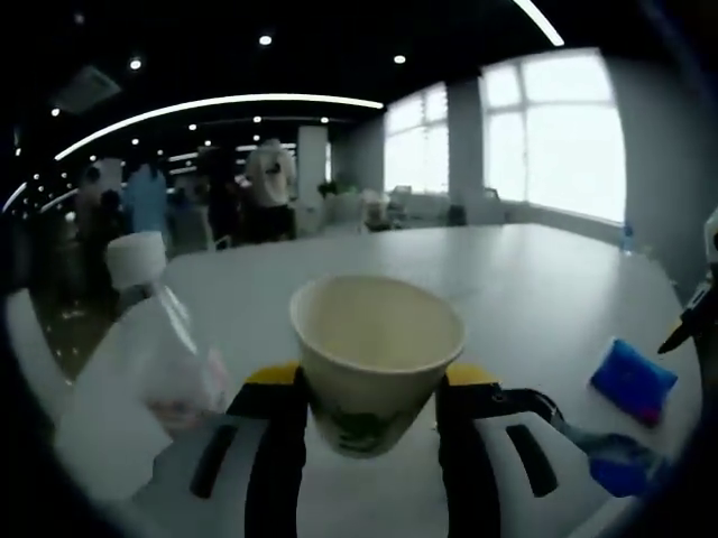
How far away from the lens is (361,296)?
11.9 cm

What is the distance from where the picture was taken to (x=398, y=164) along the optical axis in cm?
386.4

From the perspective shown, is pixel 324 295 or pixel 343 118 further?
pixel 343 118

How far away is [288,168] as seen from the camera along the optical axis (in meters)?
2.252

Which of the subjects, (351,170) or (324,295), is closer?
(324,295)

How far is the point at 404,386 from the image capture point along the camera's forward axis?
0.071m

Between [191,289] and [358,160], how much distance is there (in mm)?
5216

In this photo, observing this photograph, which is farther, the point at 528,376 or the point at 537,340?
the point at 537,340

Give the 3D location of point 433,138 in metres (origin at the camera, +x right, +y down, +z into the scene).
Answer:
(0.955, -1.829, 3.058)

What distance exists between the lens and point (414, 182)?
3.605m

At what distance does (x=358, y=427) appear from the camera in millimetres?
81

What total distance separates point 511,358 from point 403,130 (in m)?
4.169

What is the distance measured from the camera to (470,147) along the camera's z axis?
2504mm

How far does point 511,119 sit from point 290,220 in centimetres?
280.9

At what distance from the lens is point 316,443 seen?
14.3cm

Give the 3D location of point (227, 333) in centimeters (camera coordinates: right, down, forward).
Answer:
(-19.6, 9.8, 27.8)

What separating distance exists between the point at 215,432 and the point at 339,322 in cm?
7.9
